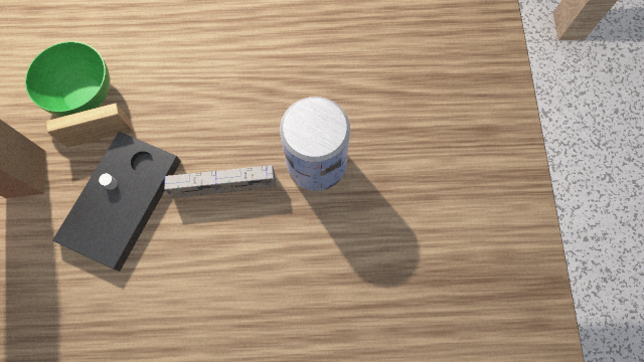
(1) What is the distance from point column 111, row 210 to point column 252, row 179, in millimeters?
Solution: 170 mm
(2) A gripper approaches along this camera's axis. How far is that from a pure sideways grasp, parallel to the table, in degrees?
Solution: 72 deg
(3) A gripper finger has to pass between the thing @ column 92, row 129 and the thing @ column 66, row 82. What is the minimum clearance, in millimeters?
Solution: 4 mm
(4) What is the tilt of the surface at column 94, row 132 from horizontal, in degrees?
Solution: 90 deg
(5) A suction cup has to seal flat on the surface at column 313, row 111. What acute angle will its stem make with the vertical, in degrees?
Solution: 0 deg
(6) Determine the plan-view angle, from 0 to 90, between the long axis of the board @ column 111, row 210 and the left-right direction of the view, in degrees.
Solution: 66 deg
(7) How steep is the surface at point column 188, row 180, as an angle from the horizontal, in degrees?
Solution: 0 deg
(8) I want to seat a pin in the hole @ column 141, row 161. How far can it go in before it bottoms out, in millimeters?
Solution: 9 mm
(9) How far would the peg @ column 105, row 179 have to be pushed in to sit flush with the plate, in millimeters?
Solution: 17 mm
